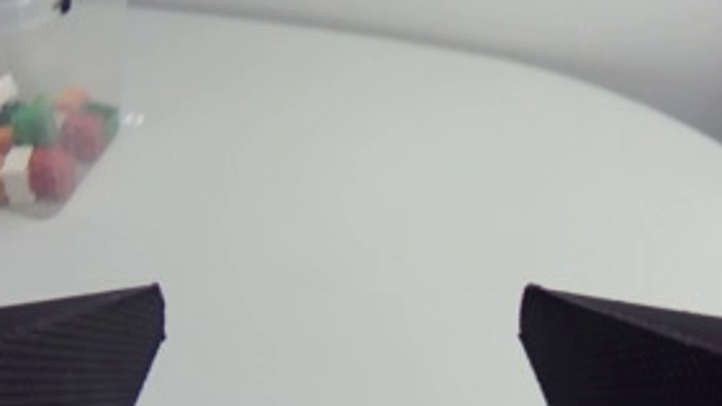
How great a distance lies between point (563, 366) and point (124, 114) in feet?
1.667

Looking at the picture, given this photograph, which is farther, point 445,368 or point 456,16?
point 456,16

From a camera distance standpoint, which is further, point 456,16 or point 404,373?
point 456,16

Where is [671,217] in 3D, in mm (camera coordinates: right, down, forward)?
(293, 18, 498)

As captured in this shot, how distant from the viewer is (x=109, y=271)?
1.209 feet

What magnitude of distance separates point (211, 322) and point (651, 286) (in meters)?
0.331

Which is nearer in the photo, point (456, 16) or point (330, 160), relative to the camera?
point (330, 160)

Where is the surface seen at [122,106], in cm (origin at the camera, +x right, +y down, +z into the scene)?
(-21.1, -8.3, 48.2)

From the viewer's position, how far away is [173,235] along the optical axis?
1.329ft

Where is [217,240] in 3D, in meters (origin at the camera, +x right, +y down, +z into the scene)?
(-0.102, 0.027, 0.407)

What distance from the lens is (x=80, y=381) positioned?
7.3 cm

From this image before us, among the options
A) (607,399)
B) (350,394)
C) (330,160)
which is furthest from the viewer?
(330,160)

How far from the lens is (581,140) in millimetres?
587

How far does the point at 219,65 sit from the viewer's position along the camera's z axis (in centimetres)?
61.0

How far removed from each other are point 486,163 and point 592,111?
0.205 meters

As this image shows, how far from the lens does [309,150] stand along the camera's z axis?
0.511m

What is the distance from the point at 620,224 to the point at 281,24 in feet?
1.565

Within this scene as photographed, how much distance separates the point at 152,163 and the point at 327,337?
22.0 cm

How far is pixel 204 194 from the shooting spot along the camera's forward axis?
44.6 centimetres

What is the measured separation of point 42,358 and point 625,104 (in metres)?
0.730

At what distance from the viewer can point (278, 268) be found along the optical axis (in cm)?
39.6

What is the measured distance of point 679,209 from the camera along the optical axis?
0.512m

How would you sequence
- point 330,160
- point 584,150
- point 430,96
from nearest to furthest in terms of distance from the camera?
point 330,160 → point 584,150 → point 430,96
